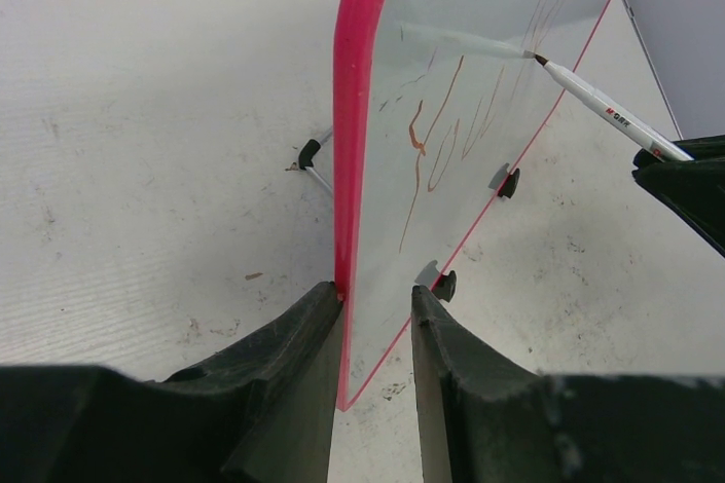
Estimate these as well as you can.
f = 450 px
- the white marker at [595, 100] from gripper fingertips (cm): 17
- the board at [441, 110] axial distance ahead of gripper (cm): 4
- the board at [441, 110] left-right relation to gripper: right
